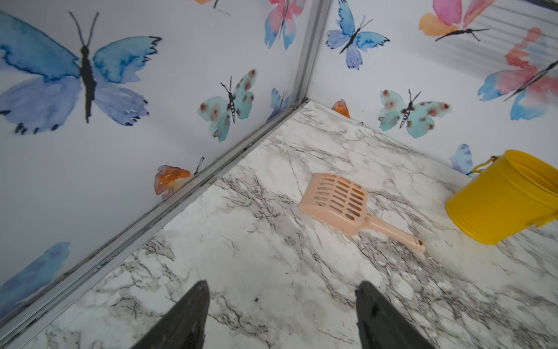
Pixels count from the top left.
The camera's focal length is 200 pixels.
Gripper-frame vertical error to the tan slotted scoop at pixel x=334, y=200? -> 69 mm down.
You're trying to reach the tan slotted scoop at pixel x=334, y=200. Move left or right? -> Right.
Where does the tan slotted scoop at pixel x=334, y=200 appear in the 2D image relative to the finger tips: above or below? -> Above.
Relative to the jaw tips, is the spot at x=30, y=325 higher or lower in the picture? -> Lower.
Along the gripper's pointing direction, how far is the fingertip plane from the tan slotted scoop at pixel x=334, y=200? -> About 180 mm.
